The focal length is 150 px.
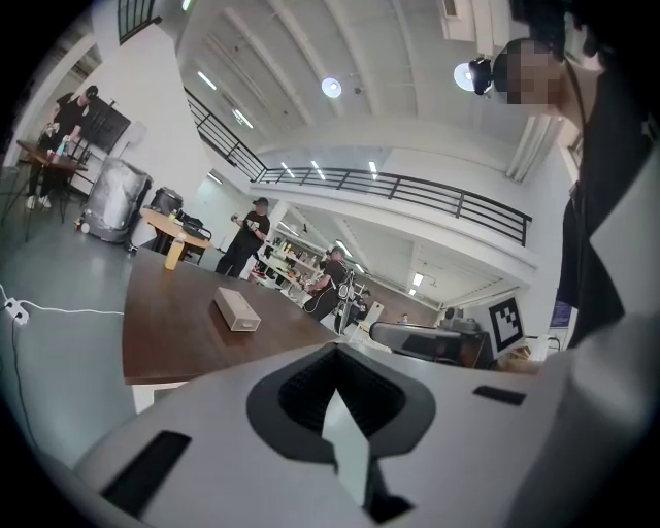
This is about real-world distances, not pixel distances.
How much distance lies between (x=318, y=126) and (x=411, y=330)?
6.206 meters

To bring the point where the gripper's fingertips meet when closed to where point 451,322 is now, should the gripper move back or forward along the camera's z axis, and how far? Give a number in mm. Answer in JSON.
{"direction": "forward", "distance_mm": 65}

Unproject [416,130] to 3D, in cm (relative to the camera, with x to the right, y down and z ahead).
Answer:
(193.4, -311.6, 267.0)

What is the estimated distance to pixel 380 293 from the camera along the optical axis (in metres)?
6.379

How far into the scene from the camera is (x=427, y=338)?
15.0cm

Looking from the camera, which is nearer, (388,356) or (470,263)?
(388,356)

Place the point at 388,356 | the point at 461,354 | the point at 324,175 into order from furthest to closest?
the point at 324,175 > the point at 461,354 > the point at 388,356

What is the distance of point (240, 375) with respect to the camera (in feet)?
0.200

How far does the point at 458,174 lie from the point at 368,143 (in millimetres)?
2374

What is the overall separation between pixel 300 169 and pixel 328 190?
1.904m

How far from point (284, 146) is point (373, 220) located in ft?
15.820

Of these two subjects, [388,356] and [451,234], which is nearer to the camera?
[388,356]

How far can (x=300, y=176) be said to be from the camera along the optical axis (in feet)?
13.660

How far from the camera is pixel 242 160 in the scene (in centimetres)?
448.7

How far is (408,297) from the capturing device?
5.937 metres

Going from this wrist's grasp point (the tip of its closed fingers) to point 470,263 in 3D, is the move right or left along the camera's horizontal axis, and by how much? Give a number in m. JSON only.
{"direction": "right", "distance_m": 2.230}

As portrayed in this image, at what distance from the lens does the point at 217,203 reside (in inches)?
186.64

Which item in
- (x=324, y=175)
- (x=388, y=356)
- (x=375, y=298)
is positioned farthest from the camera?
(x=375, y=298)

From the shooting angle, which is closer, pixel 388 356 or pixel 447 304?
pixel 388 356

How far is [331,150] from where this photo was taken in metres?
4.130

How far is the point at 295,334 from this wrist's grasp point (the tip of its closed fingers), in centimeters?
81.1

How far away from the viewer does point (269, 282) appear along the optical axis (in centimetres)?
366.6

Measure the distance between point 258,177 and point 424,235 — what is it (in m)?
5.805

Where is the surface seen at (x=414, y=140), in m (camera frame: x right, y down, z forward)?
(1.975, -3.014, 2.921)

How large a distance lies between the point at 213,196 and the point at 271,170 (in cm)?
230.0

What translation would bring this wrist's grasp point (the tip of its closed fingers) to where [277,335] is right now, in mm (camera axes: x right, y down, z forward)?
(-273, 291, 590)

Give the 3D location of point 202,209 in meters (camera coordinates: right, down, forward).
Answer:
(-4.554, -1.950, 4.391)
